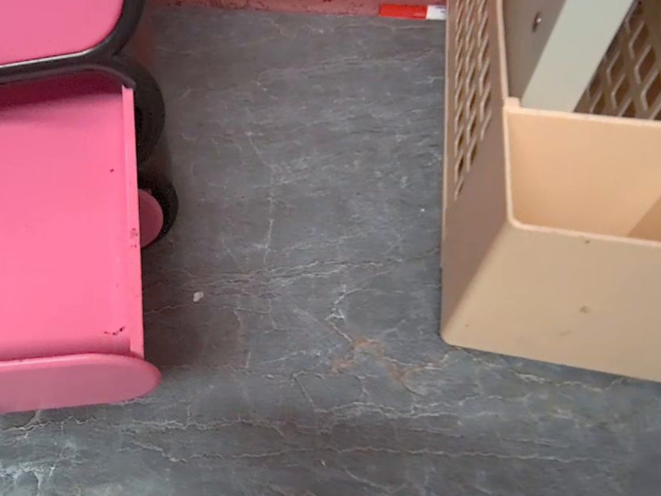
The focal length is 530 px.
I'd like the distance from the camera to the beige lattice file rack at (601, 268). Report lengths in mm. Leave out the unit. 244
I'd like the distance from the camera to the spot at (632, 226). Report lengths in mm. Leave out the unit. 313
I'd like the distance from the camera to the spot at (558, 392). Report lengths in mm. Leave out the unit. 297
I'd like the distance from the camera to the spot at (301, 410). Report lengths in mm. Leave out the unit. 269
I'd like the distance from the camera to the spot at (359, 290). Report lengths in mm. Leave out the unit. 319
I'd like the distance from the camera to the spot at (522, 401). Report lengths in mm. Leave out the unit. 291
